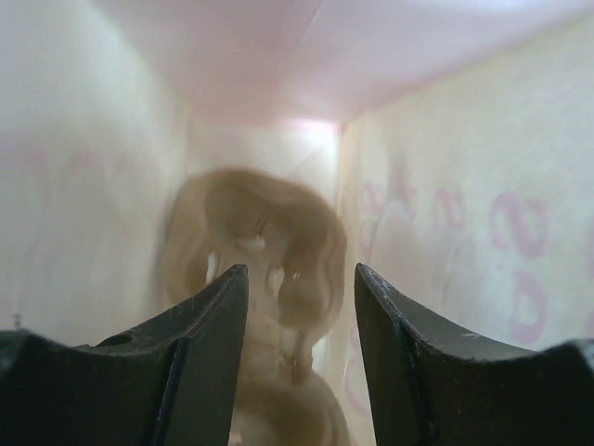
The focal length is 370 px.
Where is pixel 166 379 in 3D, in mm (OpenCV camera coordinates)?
(-23, 26, 62)

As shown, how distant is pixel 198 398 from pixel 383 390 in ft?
0.155

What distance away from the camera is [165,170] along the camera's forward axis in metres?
0.243

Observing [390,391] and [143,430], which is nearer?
[143,430]

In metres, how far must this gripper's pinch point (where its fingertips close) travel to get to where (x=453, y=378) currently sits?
0.101

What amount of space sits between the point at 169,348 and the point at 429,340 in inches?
1.95

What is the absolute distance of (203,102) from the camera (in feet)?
0.822

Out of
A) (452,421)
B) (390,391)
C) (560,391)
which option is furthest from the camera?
(390,391)

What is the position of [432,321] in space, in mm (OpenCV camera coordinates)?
(30, 22, 87)

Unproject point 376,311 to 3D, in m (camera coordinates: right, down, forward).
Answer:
(0.020, 0.024, 0.104)

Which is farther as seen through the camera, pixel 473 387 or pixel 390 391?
pixel 390 391

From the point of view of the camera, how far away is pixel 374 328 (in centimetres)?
10.7

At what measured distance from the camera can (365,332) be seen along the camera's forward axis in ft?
0.400

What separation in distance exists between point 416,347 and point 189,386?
0.151 ft

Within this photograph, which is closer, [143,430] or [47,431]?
[47,431]

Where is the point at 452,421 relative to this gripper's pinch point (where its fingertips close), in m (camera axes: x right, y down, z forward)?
(0.025, 0.013, -0.091)

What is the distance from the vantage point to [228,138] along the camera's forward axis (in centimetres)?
26.1

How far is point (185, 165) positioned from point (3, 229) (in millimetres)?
107

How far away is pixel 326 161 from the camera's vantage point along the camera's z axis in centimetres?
29.6

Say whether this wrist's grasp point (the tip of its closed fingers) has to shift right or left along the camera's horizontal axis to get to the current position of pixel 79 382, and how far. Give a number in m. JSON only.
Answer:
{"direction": "left", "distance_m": 0.026}

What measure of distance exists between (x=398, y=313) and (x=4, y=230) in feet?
0.698

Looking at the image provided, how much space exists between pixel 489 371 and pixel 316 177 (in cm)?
25.5

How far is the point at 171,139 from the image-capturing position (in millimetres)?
243

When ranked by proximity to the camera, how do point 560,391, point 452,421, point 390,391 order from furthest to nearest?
point 390,391 > point 452,421 > point 560,391

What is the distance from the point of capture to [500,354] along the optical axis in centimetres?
4.1

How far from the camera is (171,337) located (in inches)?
2.98
